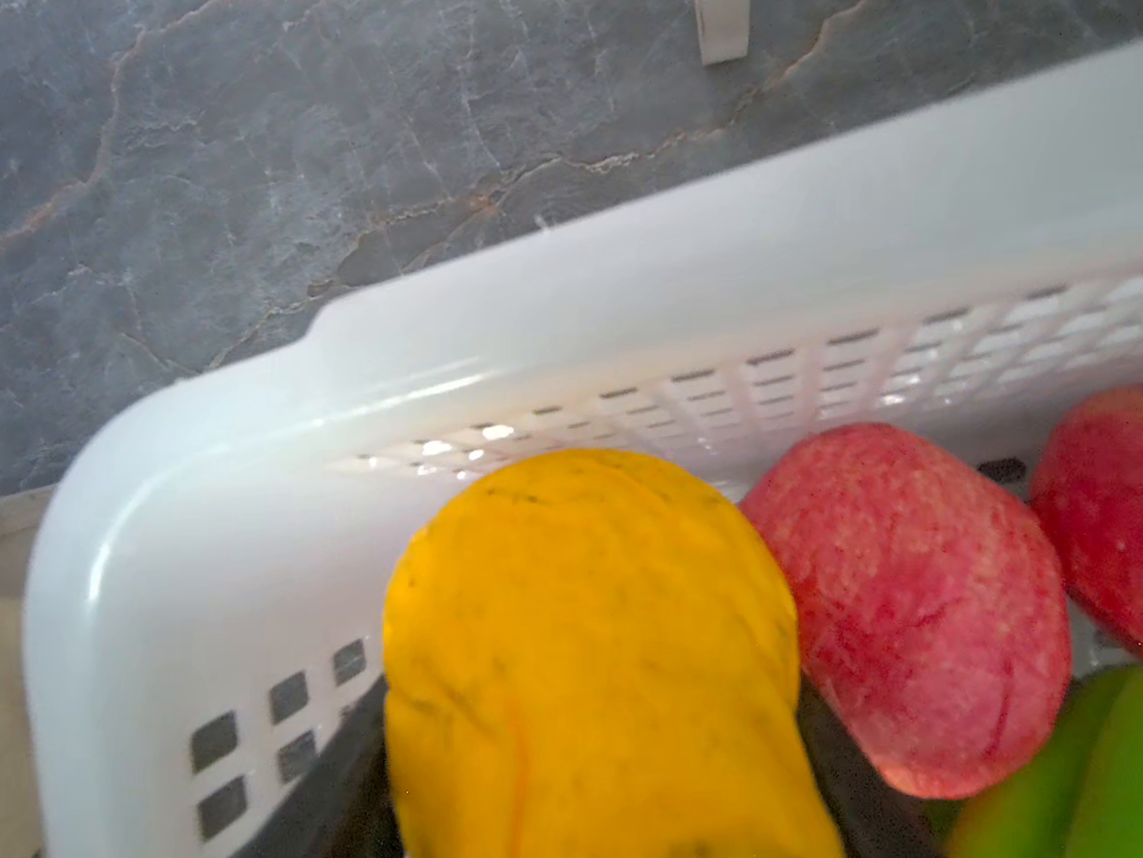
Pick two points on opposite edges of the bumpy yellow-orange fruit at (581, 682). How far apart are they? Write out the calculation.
True size ~ 5.1 cm
Opposite edges: (389, 682), (797, 682)
Apparent size = 797 - 389 = 408 px
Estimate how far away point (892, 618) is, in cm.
9.5
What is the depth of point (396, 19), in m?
0.195
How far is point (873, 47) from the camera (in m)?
0.154
